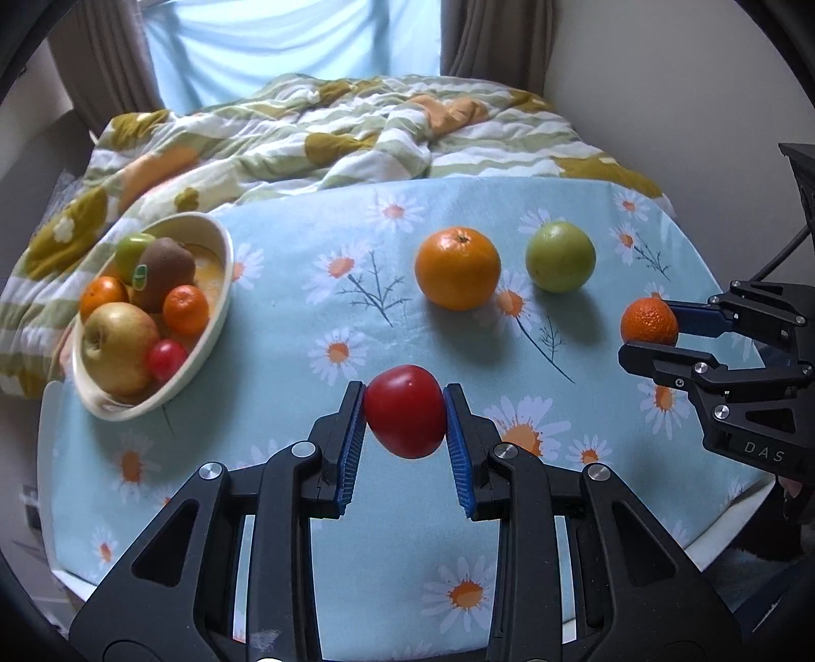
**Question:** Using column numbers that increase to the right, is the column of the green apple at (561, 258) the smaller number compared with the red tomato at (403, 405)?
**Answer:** no

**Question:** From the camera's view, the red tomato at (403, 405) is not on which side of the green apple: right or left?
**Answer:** right

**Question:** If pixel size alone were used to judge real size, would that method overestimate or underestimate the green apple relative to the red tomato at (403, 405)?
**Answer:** underestimate

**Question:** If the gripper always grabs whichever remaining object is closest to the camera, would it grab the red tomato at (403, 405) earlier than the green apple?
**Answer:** yes

